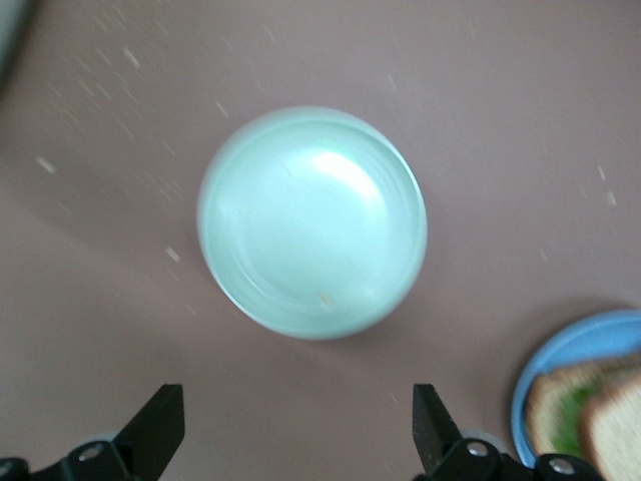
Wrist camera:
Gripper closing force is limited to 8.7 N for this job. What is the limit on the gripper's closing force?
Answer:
8.7 N
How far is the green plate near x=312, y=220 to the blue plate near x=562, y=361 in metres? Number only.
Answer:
0.268
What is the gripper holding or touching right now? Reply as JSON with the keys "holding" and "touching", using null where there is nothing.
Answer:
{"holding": null, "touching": null}
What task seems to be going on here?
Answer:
Possibly moving a sandwich between dishes
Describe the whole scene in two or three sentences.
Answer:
A shiny, pale aqua round dish sits on a brownish-grey surface marked with light reflections. At the lower right, a sandwich with something green in it rests on a blue plate that is partly out of view. Two black gripper fingers reach in from the bottom edge.
